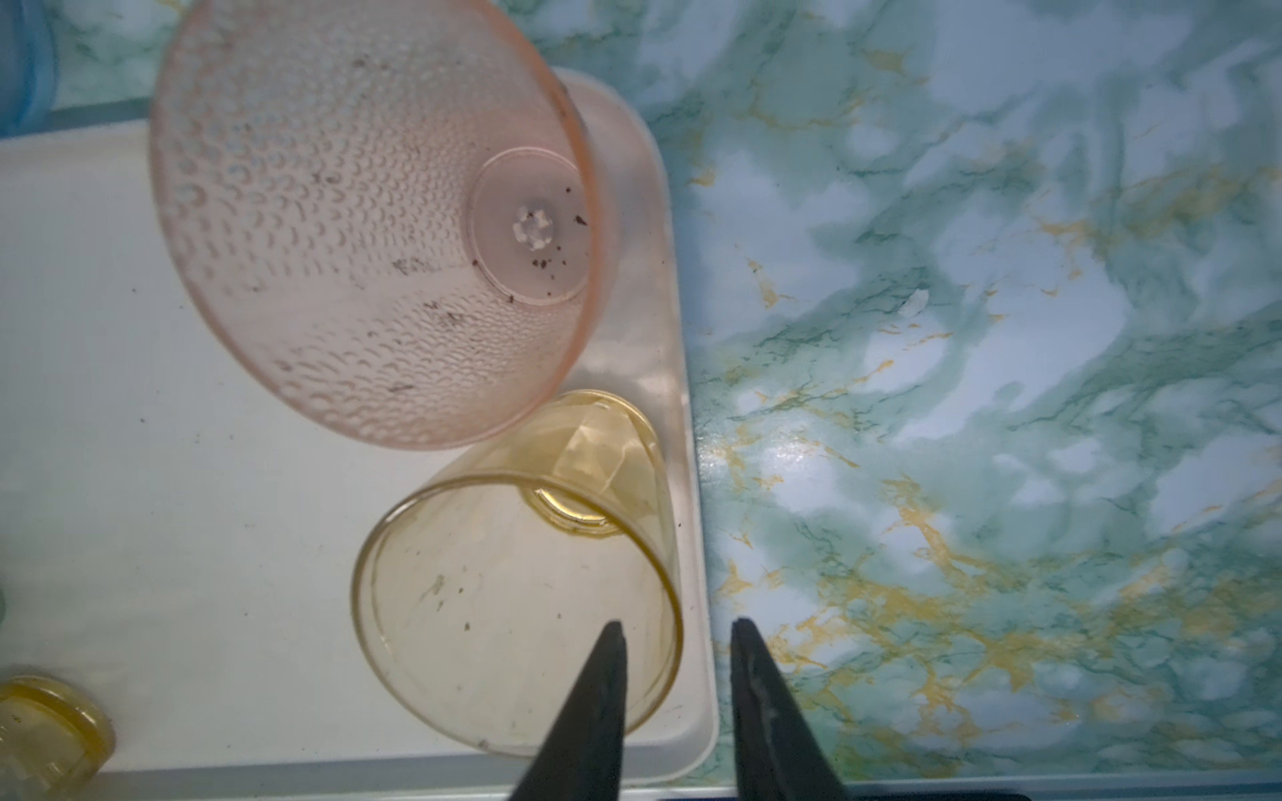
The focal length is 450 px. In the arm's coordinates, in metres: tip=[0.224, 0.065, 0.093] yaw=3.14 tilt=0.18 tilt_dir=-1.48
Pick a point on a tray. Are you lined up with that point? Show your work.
Tray: at (189, 510)
Where the gripper would land: (675, 465)
Offset right in the picture ≈ -0.200 m
Offset up in the picture ≈ -0.021 m
Picture right, in the arm's axes = (cos(yaw), sin(yaw)) = (cos(3.14), sin(3.14)) = (-1.000, 0.002)
Picture up, in the arm's axes = (-sin(yaw), cos(yaw)) = (-0.002, -1.000)
Move = offset right × picture right + offset up × picture up = -0.200 × (-1.000, 0.002) + (-0.021) × (-0.002, -1.000) = (0.200, 0.021) m
Goal = tip + move = (0.224, 0.065) + (0.200, 0.021) = (0.424, 0.086) m
Distance to move = √(0.200² + 0.021²) = 0.201 m
Lined up (within 0.02 m)? 0.201 ≥ 0.02, so no
